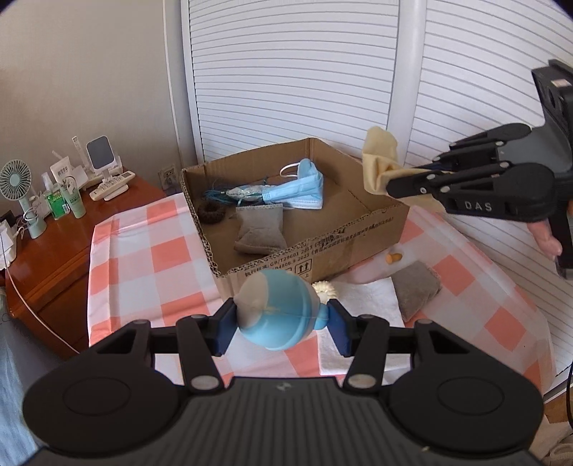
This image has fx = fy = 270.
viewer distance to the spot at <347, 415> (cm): 4.7
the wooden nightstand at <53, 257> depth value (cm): 41.1
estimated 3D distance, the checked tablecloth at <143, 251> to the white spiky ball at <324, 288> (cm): 26.0
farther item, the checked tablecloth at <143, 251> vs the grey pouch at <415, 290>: checked tablecloth
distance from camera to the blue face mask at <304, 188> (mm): 359
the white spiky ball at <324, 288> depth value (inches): 11.1
